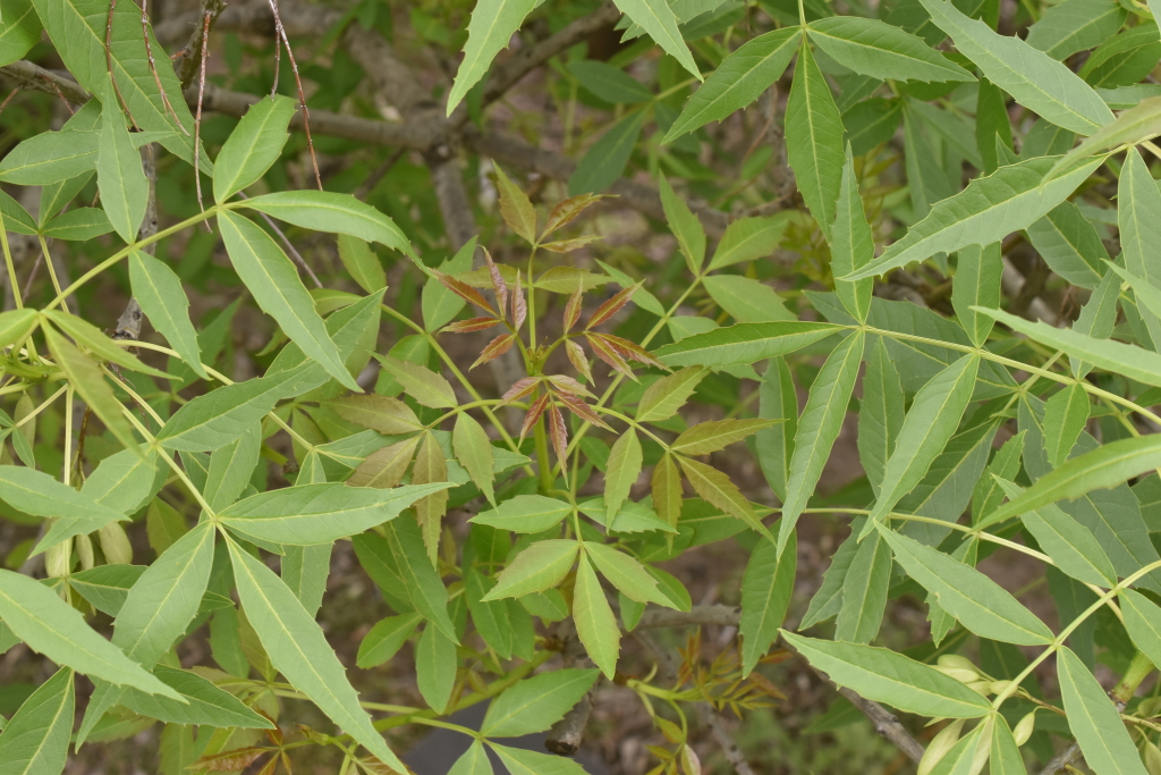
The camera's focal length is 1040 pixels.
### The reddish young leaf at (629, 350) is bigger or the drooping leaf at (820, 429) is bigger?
the drooping leaf

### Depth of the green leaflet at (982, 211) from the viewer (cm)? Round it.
approximately 26 centimetres

